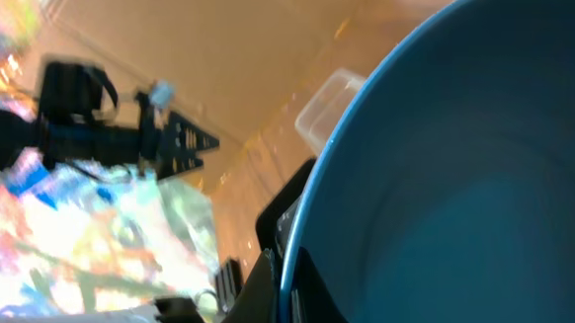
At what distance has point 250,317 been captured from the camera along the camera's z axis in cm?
6.1

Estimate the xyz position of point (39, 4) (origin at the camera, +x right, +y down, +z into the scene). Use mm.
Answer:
(-590, -373, 728)

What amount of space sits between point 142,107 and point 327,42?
61.5 centimetres

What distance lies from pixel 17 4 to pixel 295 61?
69.0 centimetres

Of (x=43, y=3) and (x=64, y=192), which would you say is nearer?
(x=43, y=3)

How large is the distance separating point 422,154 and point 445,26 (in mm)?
46

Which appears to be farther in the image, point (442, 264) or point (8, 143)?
point (8, 143)

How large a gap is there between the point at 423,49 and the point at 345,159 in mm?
43

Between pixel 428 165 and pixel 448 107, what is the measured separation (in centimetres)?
2.3

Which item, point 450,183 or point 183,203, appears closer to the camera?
point 450,183

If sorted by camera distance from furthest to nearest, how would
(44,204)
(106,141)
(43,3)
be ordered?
1. (44,204)
2. (43,3)
3. (106,141)

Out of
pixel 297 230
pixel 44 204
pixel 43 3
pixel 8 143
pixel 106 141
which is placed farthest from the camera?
pixel 44 204

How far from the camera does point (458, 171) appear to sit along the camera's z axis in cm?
13.3

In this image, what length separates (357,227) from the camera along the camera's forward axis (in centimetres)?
11.6

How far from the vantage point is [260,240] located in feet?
2.151

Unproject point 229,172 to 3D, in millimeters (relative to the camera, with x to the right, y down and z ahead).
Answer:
(-183, 34, 1008)

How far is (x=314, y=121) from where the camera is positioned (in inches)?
23.97

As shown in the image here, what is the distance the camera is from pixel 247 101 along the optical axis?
0.932 m

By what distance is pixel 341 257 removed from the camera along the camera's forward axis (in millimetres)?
112

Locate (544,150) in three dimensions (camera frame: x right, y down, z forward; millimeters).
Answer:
(112, -5, 142)

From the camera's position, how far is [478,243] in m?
0.137

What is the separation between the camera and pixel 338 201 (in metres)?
0.107

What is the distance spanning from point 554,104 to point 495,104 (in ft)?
0.093
